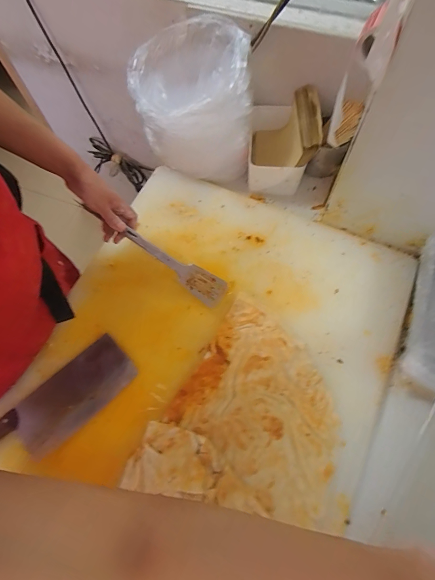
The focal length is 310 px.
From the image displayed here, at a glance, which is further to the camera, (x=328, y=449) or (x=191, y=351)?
(x=191, y=351)

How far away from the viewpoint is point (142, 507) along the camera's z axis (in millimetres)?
275

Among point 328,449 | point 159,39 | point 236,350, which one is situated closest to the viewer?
point 328,449

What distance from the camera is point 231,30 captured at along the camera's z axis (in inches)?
22.61

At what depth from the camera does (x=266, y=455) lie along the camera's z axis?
477mm

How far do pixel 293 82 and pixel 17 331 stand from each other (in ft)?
2.214

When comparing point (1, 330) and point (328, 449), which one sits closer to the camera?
point (1, 330)

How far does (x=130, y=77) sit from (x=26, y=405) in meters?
0.633

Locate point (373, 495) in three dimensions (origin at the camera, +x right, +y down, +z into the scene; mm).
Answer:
(223, 293, 450)

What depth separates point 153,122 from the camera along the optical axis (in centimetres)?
63.6

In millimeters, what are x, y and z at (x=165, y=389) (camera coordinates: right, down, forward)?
(-90, 171, 541)

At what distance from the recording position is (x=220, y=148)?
64.9 centimetres

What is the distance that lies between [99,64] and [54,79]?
170 millimetres

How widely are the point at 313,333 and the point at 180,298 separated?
25.6 centimetres

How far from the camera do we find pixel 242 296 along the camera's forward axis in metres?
0.602

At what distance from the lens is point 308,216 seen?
2.278ft

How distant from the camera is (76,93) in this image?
906 millimetres

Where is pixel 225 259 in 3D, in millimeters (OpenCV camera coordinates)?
(16, -62, 642)

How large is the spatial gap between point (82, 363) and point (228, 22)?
0.679 m

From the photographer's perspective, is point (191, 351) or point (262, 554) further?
point (191, 351)

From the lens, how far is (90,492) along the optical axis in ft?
0.870

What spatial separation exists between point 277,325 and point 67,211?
1.393 m

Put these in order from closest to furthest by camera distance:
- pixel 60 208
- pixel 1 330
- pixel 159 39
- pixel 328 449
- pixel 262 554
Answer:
1. pixel 262 554
2. pixel 1 330
3. pixel 328 449
4. pixel 159 39
5. pixel 60 208
